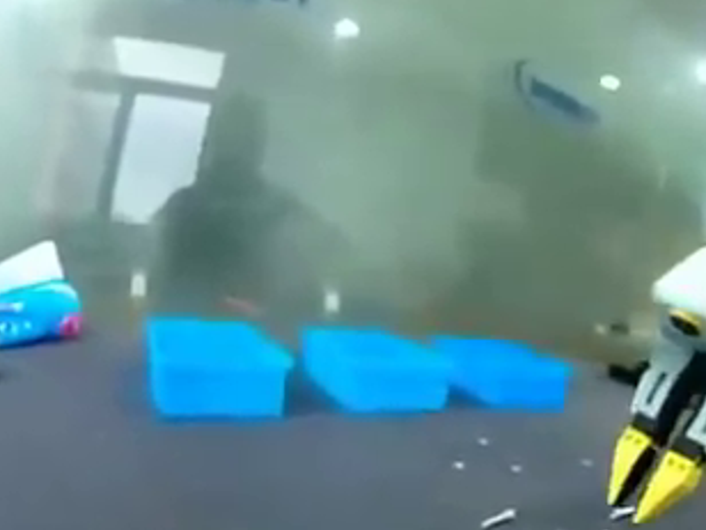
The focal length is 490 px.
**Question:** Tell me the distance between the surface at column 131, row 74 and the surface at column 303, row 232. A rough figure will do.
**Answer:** Roughly 36 cm.

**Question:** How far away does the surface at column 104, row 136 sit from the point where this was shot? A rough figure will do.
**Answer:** Roughly 60 cm.

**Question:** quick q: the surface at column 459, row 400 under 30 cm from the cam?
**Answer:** No.

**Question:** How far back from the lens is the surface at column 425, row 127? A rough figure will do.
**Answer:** Roughly 78 cm.

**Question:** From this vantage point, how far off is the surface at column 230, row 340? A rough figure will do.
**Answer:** Roughly 51 cm.

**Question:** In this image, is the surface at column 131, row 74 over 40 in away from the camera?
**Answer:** No.

